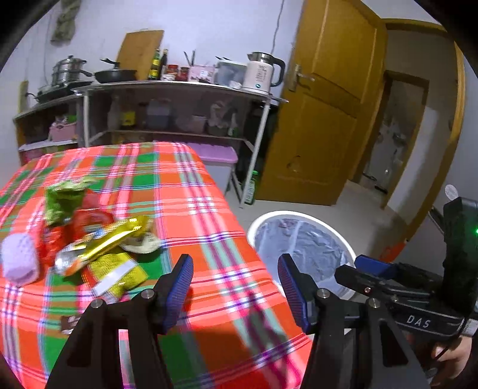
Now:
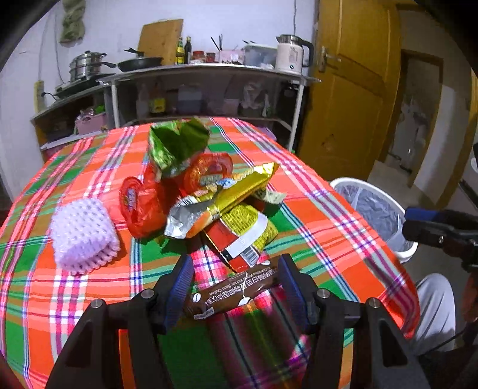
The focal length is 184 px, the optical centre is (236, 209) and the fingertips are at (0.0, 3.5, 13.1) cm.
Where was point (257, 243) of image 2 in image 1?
[112, 289]
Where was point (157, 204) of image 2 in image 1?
[60, 244]
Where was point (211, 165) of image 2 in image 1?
[88, 218]
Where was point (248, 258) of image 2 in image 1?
[107, 299]
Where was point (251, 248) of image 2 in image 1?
[108, 292]
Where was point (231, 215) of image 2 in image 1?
[97, 262]
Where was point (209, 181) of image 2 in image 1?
[93, 229]
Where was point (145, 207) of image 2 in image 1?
[51, 246]
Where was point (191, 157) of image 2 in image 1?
[73, 212]
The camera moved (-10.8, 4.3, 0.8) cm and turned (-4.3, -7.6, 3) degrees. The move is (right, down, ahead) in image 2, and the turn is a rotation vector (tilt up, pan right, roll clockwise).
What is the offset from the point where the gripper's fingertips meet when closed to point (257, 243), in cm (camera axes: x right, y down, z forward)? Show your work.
Match in image 1: (112, 289)
Lens distortion: too large to triangulate
Depth by eye: about 14.0 cm
Right of the camera = (x - centre x) * depth / focal length = (257 - 236) * 14.0 / 184 = 1.6 cm
Down from the camera = (y - centre y) * depth / focal length = (243 - 209) * 14.0 / 184 = 2.6 cm
Offset = (right, down, depth) - fingertips = (1.6, 2.6, 14.0) - (0.0, 3.5, 13.1) = (1.6, -0.9, 0.9) cm
Would closing now pinch that exact spot? maybe
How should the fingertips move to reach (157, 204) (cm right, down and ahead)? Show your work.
Match in image 1: (60, 244)
Lens distortion: too large to triangulate
Depth by eye: about 14.8 cm
Right of the camera: about -6.9 cm
Down from the camera: about -0.4 cm
Offset = (right, down, depth) - fingertips = (-6.9, -0.4, 14.8) - (0.0, 3.5, 13.1) = (-6.9, -3.9, 1.7) cm
Would closing now pinch that exact spot? no
